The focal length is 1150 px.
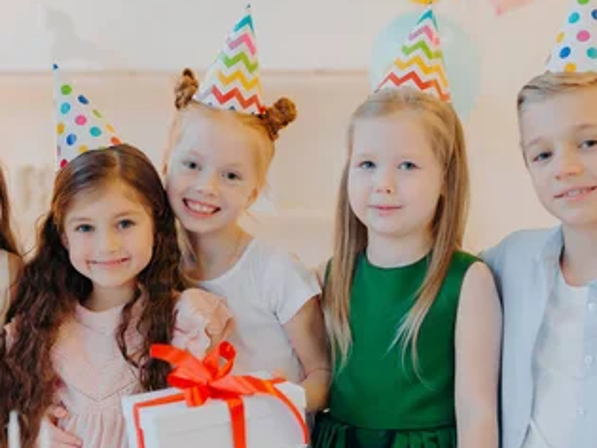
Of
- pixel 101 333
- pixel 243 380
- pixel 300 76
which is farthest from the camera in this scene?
pixel 300 76

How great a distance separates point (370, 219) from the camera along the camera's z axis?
1784 mm

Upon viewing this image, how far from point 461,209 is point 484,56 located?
5.84ft

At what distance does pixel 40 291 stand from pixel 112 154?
9.6 inches

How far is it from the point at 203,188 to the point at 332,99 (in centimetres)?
178

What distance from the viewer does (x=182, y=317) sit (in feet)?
5.75

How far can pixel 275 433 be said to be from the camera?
1.51 metres

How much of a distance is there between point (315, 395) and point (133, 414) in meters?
0.41

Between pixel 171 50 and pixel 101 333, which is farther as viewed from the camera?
pixel 171 50

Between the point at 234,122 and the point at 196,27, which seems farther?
the point at 196,27

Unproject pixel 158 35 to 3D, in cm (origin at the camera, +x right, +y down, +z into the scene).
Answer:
(-44, -59, 359)

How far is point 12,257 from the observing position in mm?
1867

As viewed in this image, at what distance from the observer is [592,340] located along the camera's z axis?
5.60ft

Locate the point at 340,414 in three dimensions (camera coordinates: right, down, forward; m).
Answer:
(0.07, 0.31, 1.84)

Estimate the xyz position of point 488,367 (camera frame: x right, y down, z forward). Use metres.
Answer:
(0.29, 0.22, 1.75)

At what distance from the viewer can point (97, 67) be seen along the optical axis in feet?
11.7

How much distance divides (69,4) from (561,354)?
7.63ft

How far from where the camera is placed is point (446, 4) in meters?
3.53

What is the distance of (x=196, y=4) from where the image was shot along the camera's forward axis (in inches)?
141

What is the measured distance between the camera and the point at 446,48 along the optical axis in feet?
9.48

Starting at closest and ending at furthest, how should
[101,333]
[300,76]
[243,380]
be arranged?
[243,380], [101,333], [300,76]

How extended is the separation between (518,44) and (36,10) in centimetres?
149
